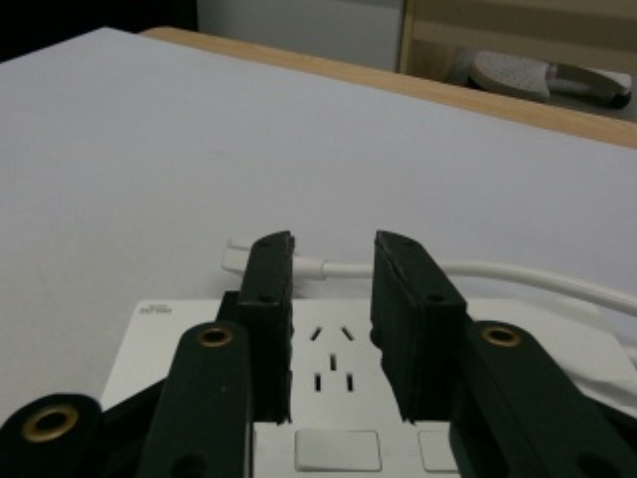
Operator: How far away does the spot at pixel (411,230) sit from the point where this was shot?
Robot: 10.8 inches.
Operator: Okay, the spot at pixel (182,281) versus the spot at pixel (331,56): which one's closer to the camera?
Robot: The spot at pixel (182,281).
Operator: Would you say the spot at pixel (148,212) or the spot at pixel (335,80) is farther from the camera?
Robot: The spot at pixel (335,80).
Operator: What's the distance to the spot at pixel (596,411) from the camera position?
Robot: 2.2 inches.
Operator: If I'm looking through this camera, how far away is the spot at pixel (263,431)?
Robot: 6.1 inches.
Operator: How much distance lies between the spot at pixel (182,281) and the spot at pixel (148,212), point to point?
Robot: 2.9 inches.
